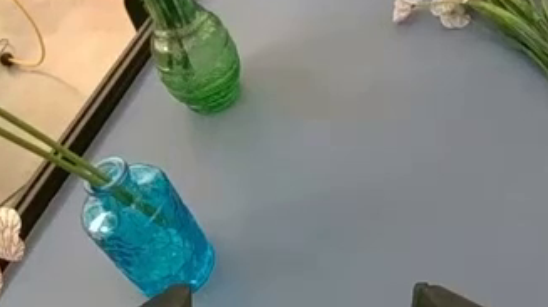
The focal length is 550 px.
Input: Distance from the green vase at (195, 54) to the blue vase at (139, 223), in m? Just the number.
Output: 0.187
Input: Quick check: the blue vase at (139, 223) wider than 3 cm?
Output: yes
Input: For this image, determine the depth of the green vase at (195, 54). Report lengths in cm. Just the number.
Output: 46.2
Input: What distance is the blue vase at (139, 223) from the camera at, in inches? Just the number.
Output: 13.4
